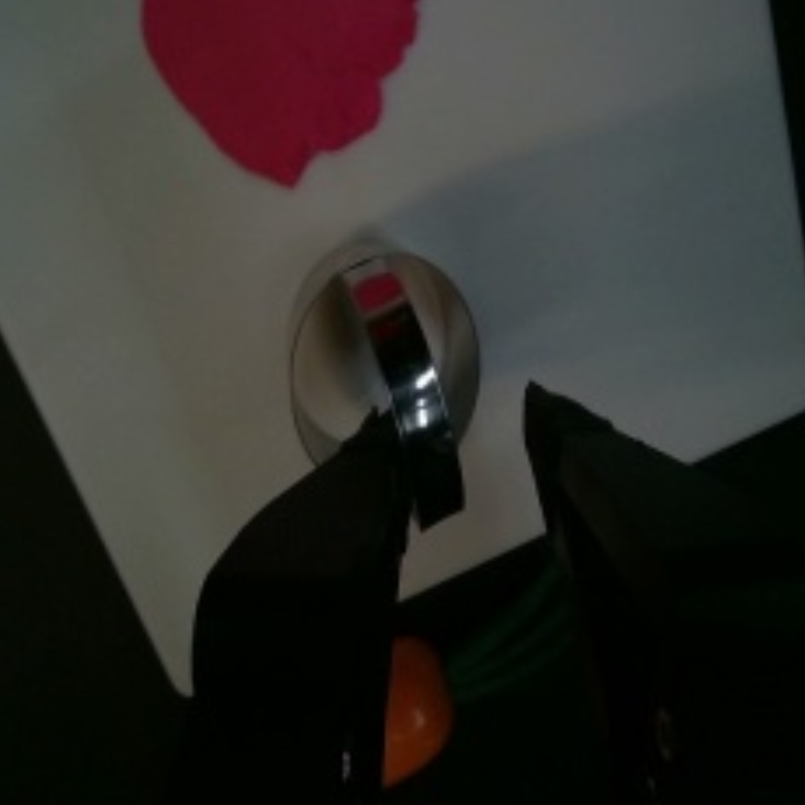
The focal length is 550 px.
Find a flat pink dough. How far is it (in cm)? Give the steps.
Position in the image: (295, 33)
Opposite edges: (148, 49), (404, 49)
Size in pixels = 404 - 148 = 256 px
Real size: about 7.7 cm
Depth = focal length * real size / size in pixels = 550 * 7.7 / 256 = 16.5 cm
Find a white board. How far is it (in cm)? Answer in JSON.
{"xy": [659, 159], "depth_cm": 17.9}
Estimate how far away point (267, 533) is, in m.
0.08
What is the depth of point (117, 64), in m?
0.16
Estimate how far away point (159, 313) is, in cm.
17.8
